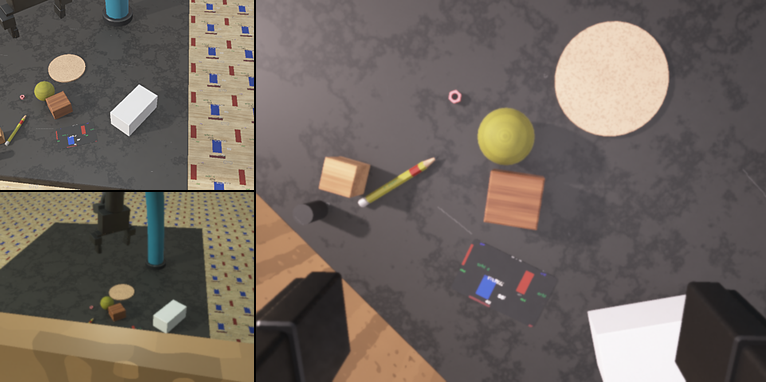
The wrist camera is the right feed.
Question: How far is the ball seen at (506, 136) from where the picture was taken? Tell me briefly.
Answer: 28.8 cm.

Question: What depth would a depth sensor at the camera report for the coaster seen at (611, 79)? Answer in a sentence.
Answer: I'd say 32.1 cm.

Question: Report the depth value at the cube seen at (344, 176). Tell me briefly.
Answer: 31.5 cm, roughly.

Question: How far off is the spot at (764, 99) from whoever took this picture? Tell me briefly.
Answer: Estimated at 32.2 cm.

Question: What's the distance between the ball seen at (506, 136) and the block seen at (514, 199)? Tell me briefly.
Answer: Estimated: 5.3 cm.

